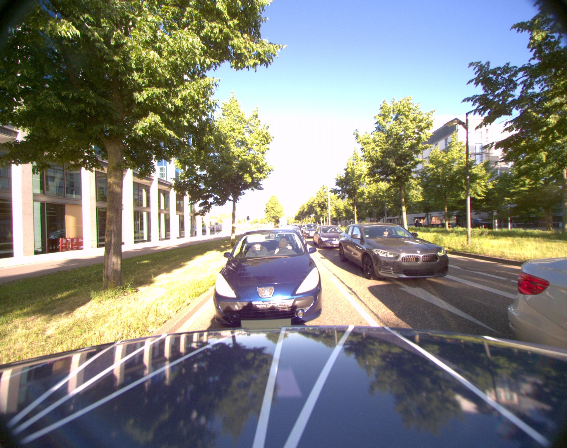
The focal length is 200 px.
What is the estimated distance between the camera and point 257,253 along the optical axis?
462 cm

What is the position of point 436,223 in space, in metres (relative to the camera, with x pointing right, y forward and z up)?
(33.53, 43.81, 0.62)

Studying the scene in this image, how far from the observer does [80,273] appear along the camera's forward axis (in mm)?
7835

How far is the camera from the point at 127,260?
10.8m

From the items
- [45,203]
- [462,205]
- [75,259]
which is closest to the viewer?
[75,259]

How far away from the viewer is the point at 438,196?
2455 cm

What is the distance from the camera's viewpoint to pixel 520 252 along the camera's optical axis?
7.34 m

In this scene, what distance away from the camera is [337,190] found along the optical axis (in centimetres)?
2584

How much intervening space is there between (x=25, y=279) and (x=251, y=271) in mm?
9219

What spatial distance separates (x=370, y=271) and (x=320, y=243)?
6.96 m

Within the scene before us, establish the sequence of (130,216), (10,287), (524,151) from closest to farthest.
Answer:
1. (10,287)
2. (524,151)
3. (130,216)

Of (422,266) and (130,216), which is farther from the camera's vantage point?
(130,216)

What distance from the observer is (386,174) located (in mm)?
14622

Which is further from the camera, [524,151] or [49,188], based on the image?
[49,188]

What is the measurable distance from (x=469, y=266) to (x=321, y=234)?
720 cm

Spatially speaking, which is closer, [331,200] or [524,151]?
[524,151]

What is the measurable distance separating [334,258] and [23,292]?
1042cm

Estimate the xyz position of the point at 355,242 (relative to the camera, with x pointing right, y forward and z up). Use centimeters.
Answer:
(217, 611, -51)

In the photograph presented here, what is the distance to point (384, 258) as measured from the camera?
15.7ft

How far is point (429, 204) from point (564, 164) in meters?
30.4

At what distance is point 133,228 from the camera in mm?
18851

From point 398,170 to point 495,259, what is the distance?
7859 mm

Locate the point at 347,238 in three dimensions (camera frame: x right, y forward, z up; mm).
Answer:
(2356, 7417, -457)
